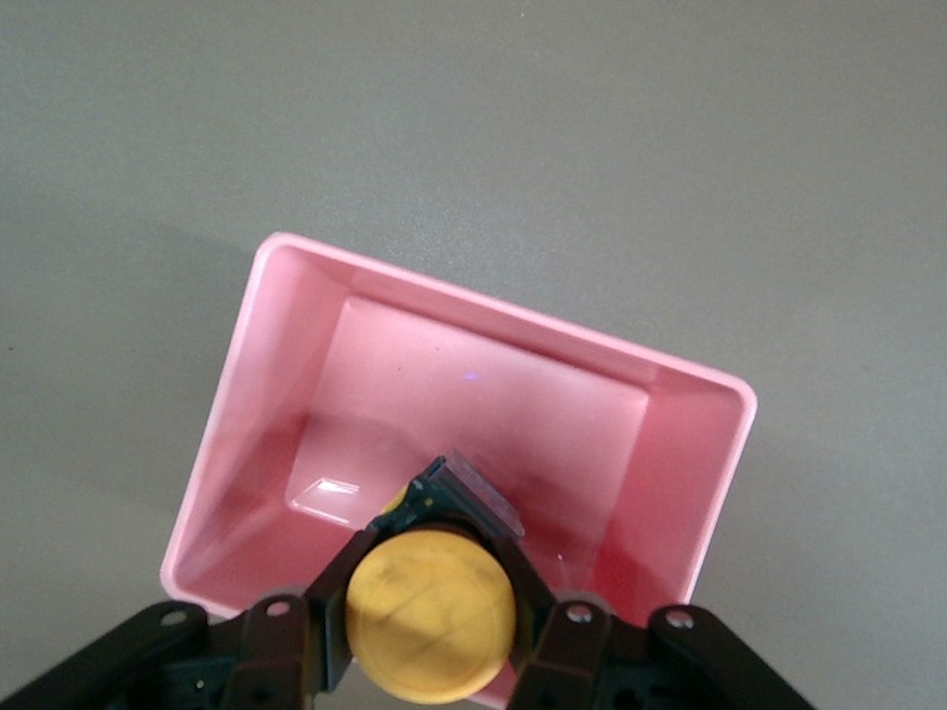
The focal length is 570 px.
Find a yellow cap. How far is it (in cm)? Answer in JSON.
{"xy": [429, 599], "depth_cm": 12.1}
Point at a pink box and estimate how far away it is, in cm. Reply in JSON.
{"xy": [366, 369], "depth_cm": 22.9}
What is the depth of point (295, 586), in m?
0.12
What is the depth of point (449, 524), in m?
0.15
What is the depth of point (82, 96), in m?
0.23
